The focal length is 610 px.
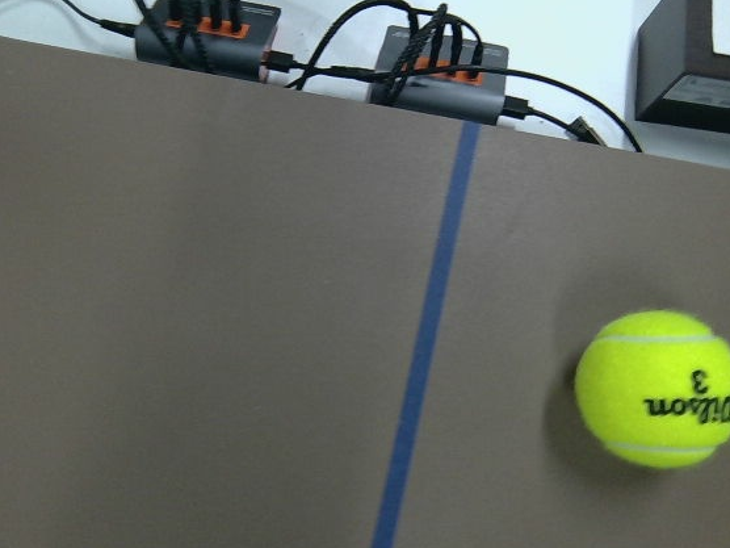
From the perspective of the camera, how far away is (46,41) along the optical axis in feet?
1.50

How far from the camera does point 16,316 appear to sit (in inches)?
12.16

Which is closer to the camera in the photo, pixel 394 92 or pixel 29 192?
pixel 29 192

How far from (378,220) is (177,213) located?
10.8 cm

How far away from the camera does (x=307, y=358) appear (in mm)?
309

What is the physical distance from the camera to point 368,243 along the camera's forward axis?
0.32 metres

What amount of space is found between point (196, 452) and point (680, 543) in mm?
239

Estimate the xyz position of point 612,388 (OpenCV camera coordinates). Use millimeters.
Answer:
(106, 49, 263)

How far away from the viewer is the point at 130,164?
1.077 ft

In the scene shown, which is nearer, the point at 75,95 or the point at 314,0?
the point at 75,95

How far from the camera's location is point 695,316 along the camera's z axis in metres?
0.32

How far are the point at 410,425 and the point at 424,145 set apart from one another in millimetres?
151

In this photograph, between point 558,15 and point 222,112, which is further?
point 558,15

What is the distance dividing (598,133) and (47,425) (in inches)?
16.07

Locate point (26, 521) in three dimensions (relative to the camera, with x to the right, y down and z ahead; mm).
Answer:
(-162, 118, 288)

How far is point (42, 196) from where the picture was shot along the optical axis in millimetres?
323

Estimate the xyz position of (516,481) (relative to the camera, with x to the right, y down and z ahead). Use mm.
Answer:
(74, 102, 299)

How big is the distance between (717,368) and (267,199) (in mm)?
226

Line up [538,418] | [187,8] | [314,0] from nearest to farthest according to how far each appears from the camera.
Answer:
[538,418]
[187,8]
[314,0]

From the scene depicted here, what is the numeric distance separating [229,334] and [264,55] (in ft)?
0.73

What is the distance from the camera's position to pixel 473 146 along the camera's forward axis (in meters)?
0.34

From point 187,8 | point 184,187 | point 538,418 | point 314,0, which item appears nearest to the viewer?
point 538,418

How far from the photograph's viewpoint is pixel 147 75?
0.34 m
